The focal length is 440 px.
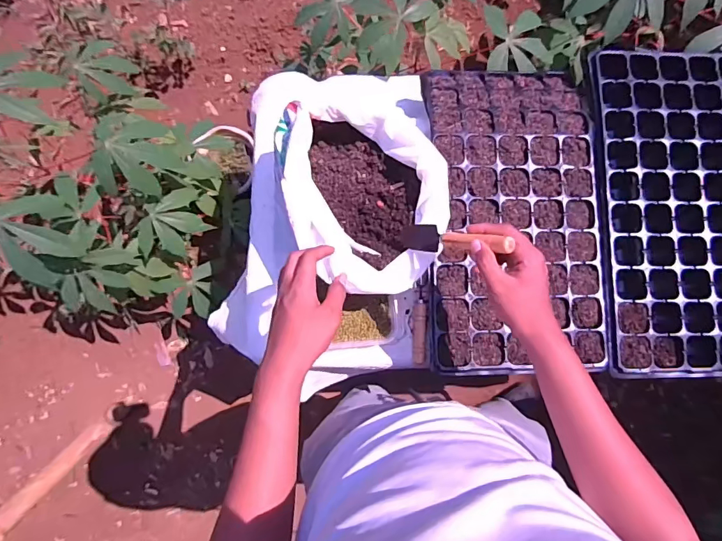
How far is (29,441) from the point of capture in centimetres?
149.4

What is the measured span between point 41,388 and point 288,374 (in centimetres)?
141.7

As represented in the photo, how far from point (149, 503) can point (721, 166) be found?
1728 millimetres

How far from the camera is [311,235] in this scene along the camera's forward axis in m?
0.58

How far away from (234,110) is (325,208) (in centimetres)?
102.3

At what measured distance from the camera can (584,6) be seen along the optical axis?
3.059 feet

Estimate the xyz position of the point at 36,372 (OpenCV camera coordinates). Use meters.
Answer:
(-1.006, 0.319, 1.477)

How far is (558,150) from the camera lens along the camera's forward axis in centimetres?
68.0

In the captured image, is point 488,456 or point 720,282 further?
point 720,282

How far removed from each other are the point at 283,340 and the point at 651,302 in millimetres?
551

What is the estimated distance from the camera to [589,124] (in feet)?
2.24

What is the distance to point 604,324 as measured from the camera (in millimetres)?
640

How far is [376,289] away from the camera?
1.847 ft

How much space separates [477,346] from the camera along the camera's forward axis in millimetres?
642

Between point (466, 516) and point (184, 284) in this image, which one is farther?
point (184, 284)

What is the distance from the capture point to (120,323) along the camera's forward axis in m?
1.44

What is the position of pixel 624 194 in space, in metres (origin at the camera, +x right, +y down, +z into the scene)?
(0.426, -0.122, 0.668)

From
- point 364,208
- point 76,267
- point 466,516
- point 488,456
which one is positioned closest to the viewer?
point 466,516

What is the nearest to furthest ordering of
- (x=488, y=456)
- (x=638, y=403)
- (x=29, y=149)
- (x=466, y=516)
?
1. (x=466, y=516)
2. (x=488, y=456)
3. (x=29, y=149)
4. (x=638, y=403)

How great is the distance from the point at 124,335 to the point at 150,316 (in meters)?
0.12

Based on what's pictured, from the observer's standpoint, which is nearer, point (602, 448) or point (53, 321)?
point (602, 448)

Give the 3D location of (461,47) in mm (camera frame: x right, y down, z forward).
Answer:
(264, -581, 1119)

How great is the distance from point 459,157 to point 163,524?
58.10 inches
